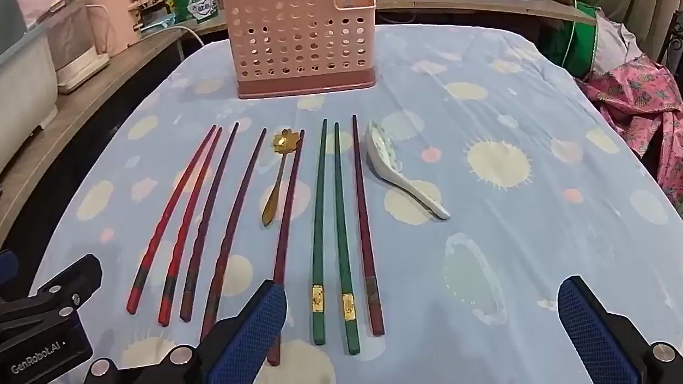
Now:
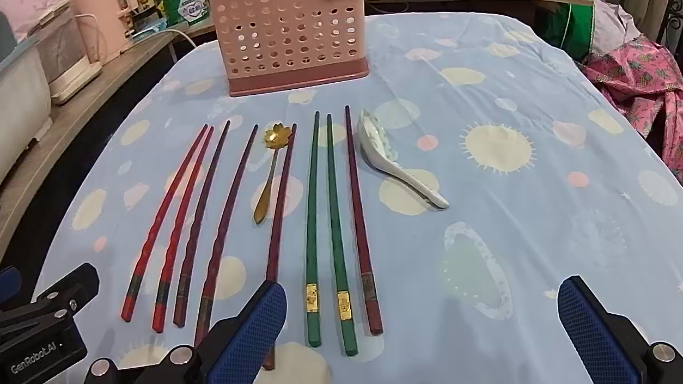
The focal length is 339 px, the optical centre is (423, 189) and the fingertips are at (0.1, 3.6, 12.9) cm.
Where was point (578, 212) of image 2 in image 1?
[571, 226]
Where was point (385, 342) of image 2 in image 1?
[387, 343]
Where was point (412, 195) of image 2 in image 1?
[415, 205]
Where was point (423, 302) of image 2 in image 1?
[424, 306]
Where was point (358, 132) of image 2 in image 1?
[365, 142]
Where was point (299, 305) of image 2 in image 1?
[305, 305]
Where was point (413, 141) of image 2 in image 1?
[418, 153]
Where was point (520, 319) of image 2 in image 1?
[514, 325]
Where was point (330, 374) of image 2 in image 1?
[333, 371]
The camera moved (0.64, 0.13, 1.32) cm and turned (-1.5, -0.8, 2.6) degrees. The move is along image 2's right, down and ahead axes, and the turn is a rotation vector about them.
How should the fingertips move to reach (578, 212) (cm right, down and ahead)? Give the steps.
Same point in image 1: (571, 226)
Lens distortion: small
Without the rotation = (571, 226) rotated by (1.5, 0.8, -2.6) degrees = (578, 210)
Shift in y = 210 - 212 = -2 px, too small to triangulate
Depth: about 24.4 cm
Right of the camera: about 12.1 cm
Down from the camera: about 1.8 cm
From the fingertips = (right, down, depth) - fingertips = (12.1, 1.8, 24.4) - (0.1, 3.6, 12.9) = (12.0, -1.8, 11.5) cm
Between the fingers? no
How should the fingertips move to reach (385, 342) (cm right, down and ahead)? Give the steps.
Same point in image 1: (387, 343)
Lens distortion: small
Without the rotation = (387, 343) rotated by (1.5, 0.8, -2.6) degrees = (399, 334)
Shift in x = 399 - 385 = 14 px
Pixels from centre = 399 - 423 = -24 px
Depth = (focal length * move right - pixels from centre * move ahead) / shift = (339 * 0.64 - (-24) * 1.32) / 14 = (216.96 - (-31.68)) / 14 = 248.64 / 14 = 17.8 cm
Right of the camera: about -2.1 cm
Down from the camera: about 8.7 cm
From the fingertips = (right, down, depth) - fingertips = (-2.1, 8.7, 17.8) - (0.1, 3.6, 12.9) = (-2.2, 5.1, 4.9) cm
Between the fingers? no
